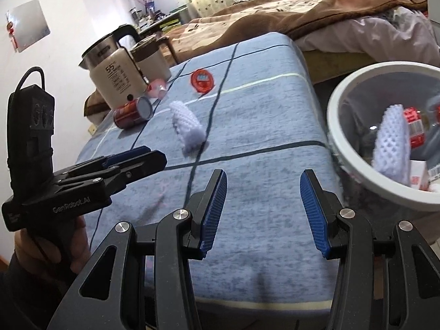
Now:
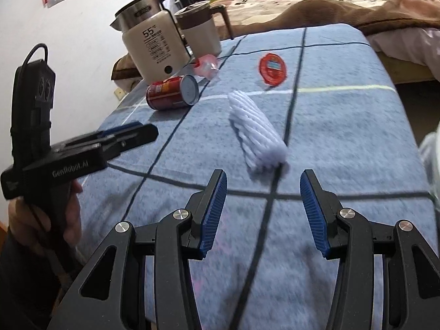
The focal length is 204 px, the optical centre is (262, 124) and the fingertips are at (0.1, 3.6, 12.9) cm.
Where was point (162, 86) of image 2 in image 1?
[124, 109]
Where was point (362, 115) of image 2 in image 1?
[265, 99]
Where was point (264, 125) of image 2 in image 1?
[189, 118]
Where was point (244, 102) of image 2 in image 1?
[179, 107]
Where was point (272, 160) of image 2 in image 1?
[195, 141]
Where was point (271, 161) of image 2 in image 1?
[195, 141]
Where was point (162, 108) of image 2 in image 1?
[126, 127]
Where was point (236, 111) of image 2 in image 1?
[174, 114]
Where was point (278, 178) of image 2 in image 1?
[201, 152]
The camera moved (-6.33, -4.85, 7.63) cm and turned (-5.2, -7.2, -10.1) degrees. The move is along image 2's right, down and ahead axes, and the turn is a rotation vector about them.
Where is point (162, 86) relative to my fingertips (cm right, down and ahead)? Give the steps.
Same point in image 1: (124, 109)
Lens distortion: too large to triangulate
Depth ≈ 29.8 cm
Right of the camera ≈ -16.1 cm
Down from the camera ≈ -6.2 cm
From the fingertips = (right, down, depth) - fingertips = (-16.1, -6.2, 29.8) - (0.1, 3.6, 12.9) = (-16.2, -9.8, 16.9) cm
Would closing now pinch that exact spot? no
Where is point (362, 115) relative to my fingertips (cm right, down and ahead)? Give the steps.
Same point in image 1: (265, 99)
Lens distortion: too large to triangulate
Depth ≈ 20.9 cm
Right of the camera ≈ 11.2 cm
Down from the camera ≈ -1.0 cm
From the fingertips = (right, down, depth) - fingertips = (11.2, -1.0, 20.9) - (0.1, 3.6, 12.9) = (11.1, -4.6, 8.0) cm
Would closing now pinch that exact spot? no
